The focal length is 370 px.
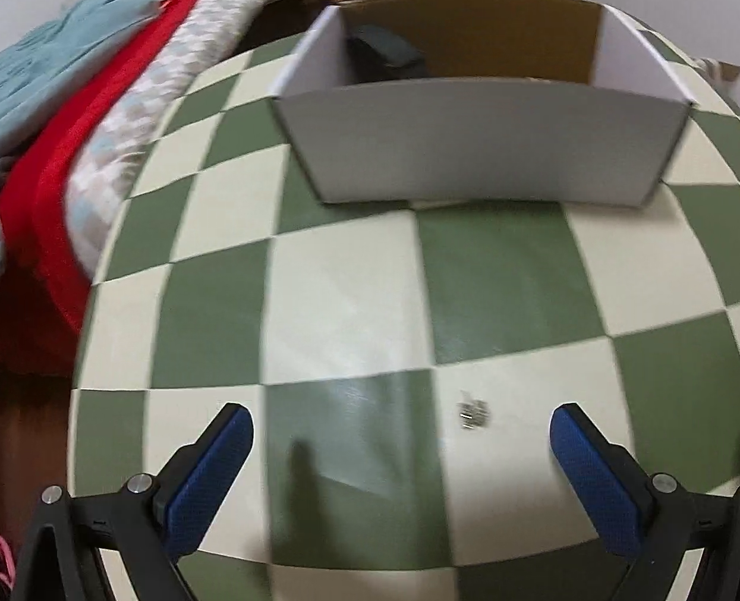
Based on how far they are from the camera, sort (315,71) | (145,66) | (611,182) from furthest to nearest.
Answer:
(145,66)
(315,71)
(611,182)

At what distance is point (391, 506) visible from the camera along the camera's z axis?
0.118 meters

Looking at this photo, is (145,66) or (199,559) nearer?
(199,559)

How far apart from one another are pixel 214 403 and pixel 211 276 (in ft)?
0.228

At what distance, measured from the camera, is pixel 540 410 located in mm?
121

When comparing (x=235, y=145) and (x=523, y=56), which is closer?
(x=523, y=56)

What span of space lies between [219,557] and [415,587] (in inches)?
3.34

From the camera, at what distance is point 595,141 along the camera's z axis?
0.118 meters

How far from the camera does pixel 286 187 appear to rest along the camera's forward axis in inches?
7.90

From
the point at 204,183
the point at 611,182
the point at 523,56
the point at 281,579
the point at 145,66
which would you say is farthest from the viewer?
the point at 145,66

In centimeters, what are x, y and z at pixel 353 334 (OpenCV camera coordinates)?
(-0.7, 1.4, 15.2)

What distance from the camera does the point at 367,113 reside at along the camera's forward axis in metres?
0.129

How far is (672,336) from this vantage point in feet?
0.381

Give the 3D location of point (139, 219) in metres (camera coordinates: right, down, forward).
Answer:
(-0.174, -0.060, 0.230)

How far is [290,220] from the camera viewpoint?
0.188m

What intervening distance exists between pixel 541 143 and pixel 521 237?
0.044 metres

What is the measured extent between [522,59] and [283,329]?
22.0 centimetres

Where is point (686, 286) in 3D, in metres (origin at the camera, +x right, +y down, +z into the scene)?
(0.146, -0.007, 0.122)

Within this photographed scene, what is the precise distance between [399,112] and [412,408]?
0.371 feet

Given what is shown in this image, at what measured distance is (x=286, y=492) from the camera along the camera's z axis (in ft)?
0.423

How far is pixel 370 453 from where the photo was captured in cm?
12.9

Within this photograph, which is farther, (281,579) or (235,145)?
(235,145)

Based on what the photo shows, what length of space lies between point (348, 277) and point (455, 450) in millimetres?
87
